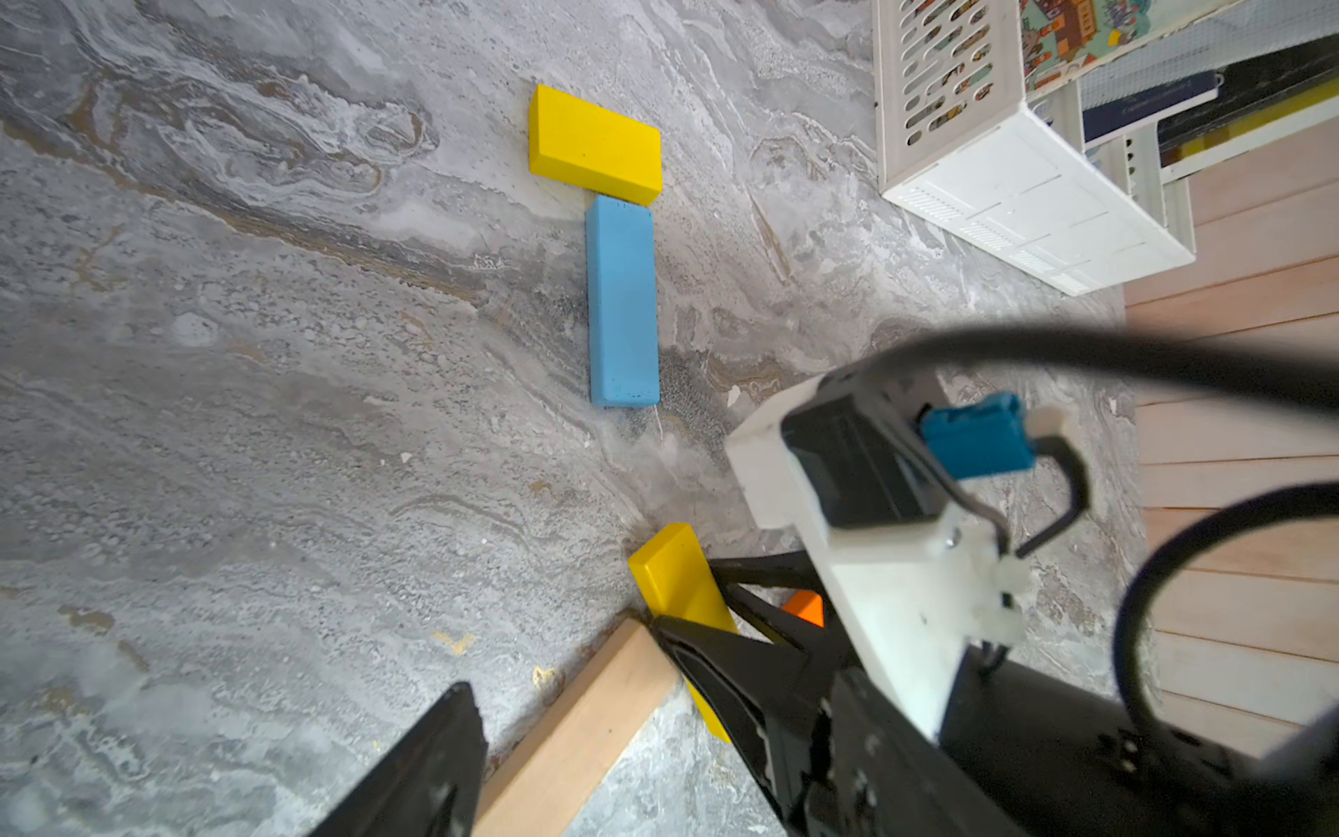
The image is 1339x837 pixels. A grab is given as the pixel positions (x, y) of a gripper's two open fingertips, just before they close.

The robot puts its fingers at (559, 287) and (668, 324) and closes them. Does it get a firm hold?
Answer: Yes

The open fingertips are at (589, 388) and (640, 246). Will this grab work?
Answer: No

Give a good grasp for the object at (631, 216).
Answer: [[564, 301], [665, 316]]

